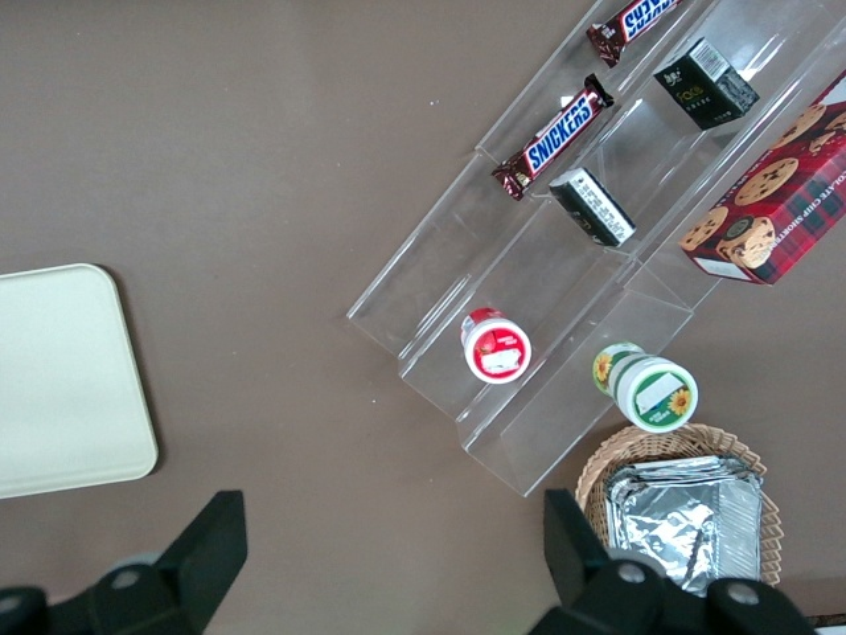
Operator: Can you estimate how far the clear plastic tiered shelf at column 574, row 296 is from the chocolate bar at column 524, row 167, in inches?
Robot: 6.9 inches
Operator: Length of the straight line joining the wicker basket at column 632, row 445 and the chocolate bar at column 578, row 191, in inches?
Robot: 14.1 inches
